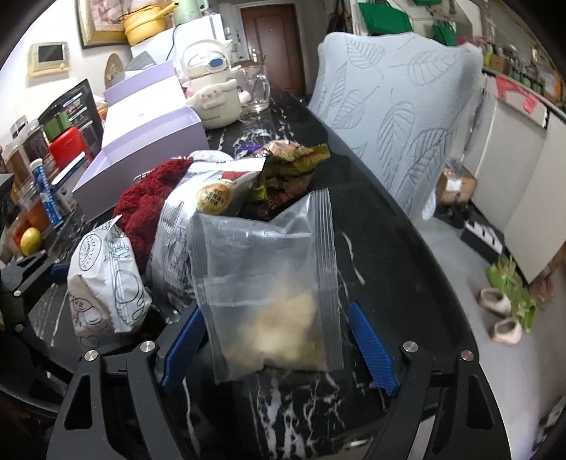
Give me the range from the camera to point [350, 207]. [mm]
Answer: Around 182 millimetres.
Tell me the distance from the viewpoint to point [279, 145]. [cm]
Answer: Roughly 14.8 centimetres from the viewpoint.
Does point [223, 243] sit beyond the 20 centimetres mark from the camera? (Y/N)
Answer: N
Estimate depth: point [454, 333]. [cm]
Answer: The depth is 9.7 centimetres.
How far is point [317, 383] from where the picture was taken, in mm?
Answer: 97 millimetres.
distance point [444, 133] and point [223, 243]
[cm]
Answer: About 32.2 centimetres.
